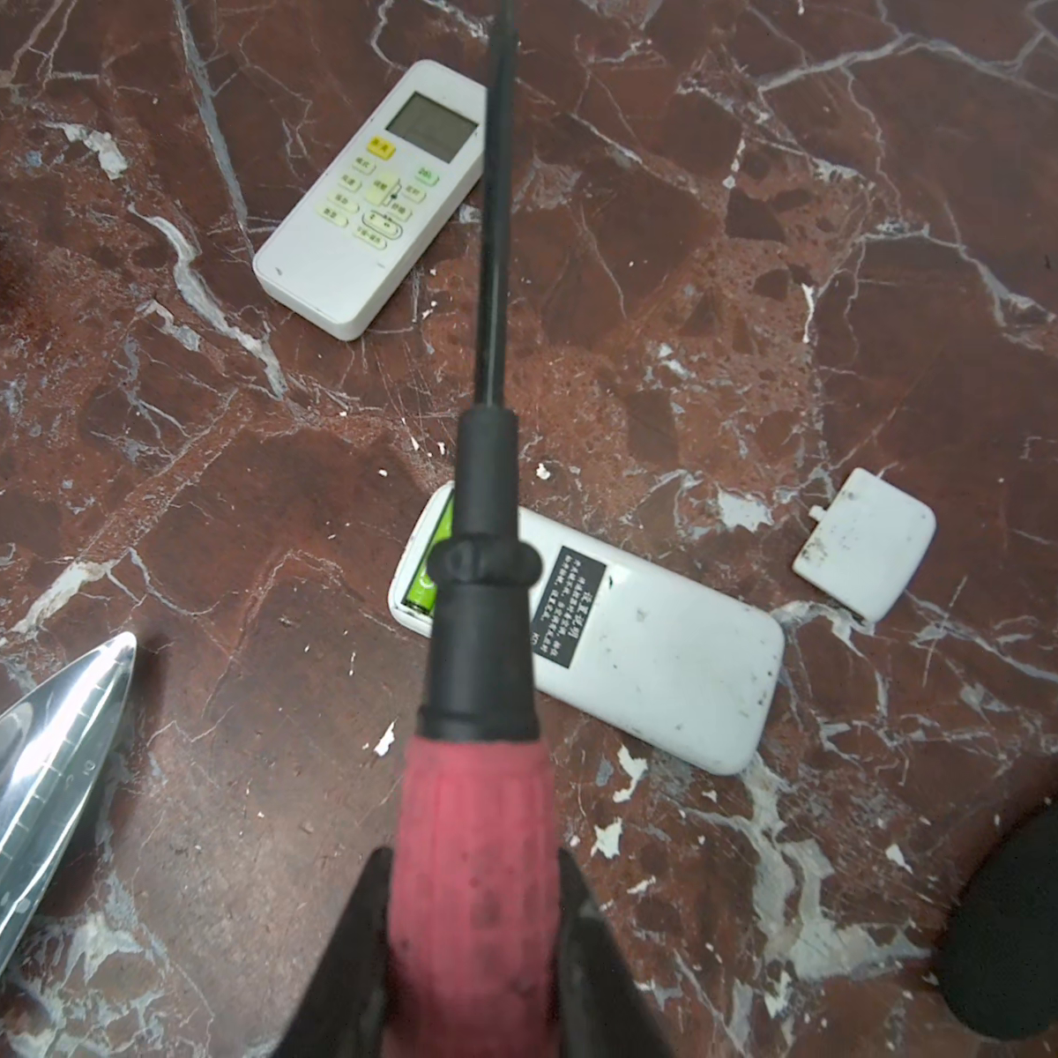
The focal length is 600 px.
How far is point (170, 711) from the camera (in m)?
0.22
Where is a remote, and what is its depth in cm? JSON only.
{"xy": [339, 251], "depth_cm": 25.3}
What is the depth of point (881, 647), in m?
0.22
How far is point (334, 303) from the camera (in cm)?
24.7
